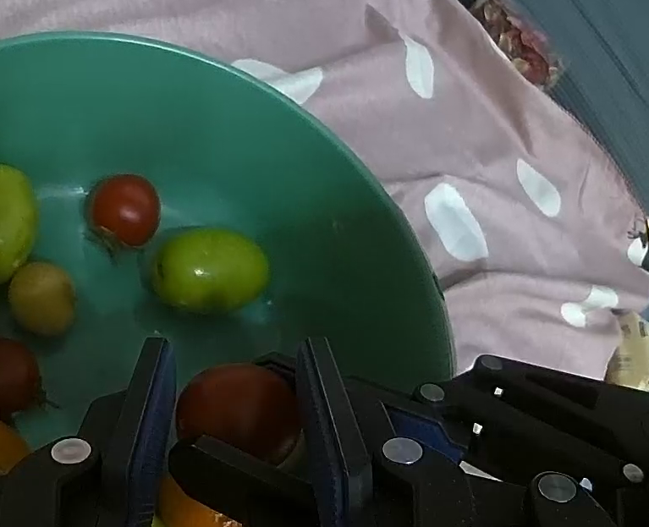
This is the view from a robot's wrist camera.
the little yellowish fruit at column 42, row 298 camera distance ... 6.4 in
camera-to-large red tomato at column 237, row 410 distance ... 4.4 in
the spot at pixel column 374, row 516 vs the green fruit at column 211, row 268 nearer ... the spot at pixel column 374, row 516
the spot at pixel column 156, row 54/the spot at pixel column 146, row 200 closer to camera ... the spot at pixel column 156, row 54
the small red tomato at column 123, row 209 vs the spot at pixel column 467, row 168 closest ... the small red tomato at column 123, row 209
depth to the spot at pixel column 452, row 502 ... 2.8 in
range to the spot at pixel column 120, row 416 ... 3.4 in
